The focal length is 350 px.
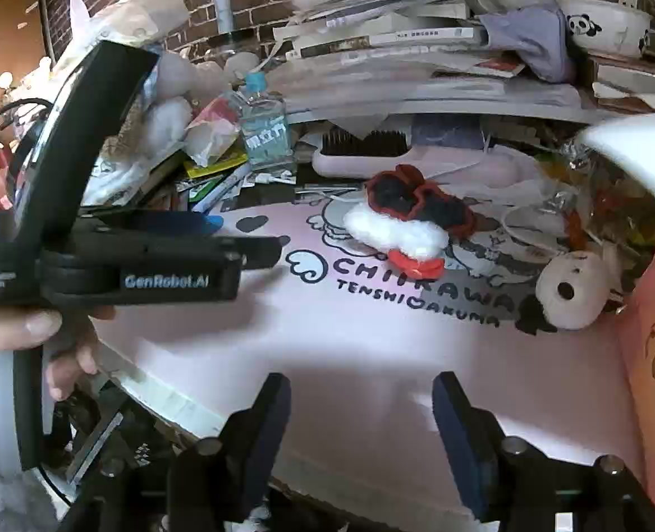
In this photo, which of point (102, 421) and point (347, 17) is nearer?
point (347, 17)

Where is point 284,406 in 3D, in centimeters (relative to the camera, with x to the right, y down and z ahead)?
(-1.5, 4.6, 10.7)

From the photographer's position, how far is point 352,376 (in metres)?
0.173

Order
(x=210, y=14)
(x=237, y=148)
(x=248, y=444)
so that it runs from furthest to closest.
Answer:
1. (x=210, y=14)
2. (x=237, y=148)
3. (x=248, y=444)

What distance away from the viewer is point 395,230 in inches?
8.26

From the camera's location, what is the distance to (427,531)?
10.8cm

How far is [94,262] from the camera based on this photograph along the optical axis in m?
0.103

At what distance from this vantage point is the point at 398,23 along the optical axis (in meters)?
0.312

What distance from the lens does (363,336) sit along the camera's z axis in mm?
192

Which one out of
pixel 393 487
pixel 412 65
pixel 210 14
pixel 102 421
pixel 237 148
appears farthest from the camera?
pixel 210 14

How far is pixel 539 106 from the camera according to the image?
24.2 centimetres

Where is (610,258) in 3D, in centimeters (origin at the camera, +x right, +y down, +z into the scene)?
(20.8, -1.0, 19.1)

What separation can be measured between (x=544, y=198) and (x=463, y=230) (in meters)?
0.108

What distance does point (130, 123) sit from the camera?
0.249 meters

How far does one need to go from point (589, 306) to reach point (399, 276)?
0.122 m

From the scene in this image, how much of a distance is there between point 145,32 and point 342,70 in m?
0.218

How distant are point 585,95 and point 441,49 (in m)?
0.160

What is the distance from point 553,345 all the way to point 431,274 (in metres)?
0.088

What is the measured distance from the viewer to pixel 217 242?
158 millimetres

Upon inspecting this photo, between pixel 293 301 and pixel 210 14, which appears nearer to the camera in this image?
pixel 293 301

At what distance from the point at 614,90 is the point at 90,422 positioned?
1.211 metres

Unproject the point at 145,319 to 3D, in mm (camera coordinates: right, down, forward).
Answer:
(-138, 37, 231)

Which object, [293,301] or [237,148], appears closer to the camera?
[293,301]
